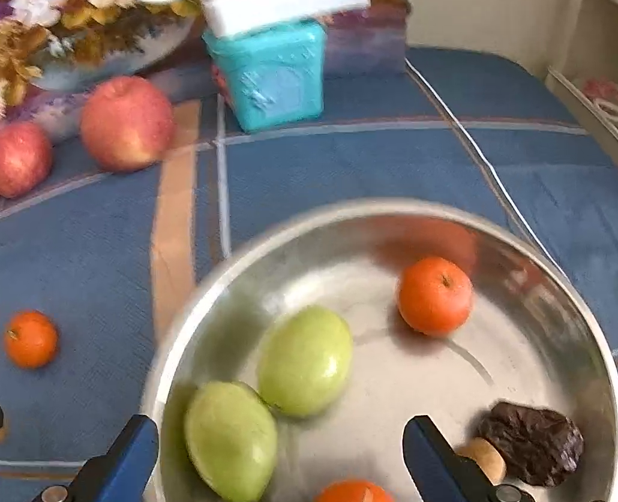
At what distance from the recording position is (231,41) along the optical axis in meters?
0.226

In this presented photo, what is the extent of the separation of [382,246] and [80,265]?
19.4cm

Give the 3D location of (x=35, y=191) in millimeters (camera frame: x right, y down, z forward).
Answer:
(-249, -70, 272)

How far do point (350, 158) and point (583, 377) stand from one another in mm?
207

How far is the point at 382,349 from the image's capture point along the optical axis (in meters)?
0.182

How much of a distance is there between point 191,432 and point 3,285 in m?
0.211

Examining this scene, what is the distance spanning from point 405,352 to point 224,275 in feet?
0.326

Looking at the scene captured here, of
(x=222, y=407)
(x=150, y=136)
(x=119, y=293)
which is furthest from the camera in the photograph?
(x=150, y=136)

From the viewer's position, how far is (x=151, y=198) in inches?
9.59

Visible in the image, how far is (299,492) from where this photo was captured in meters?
0.141

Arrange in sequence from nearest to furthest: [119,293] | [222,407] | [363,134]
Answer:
1. [222,407]
2. [119,293]
3. [363,134]

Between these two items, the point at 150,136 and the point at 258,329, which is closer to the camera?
the point at 258,329

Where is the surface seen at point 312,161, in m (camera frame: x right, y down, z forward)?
(0.003, -0.065, 0.260)

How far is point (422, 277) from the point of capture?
0.172 meters

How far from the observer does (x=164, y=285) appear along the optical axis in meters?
0.200

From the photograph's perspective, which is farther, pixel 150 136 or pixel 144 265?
pixel 150 136

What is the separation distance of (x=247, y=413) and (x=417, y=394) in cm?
8.6

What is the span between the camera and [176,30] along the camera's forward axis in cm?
27.7

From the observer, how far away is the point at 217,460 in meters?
0.125

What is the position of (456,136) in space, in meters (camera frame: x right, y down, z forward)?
(0.124, -0.101, 0.285)

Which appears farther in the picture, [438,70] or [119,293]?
[438,70]

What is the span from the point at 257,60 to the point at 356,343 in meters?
0.200

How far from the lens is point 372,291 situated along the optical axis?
0.199m
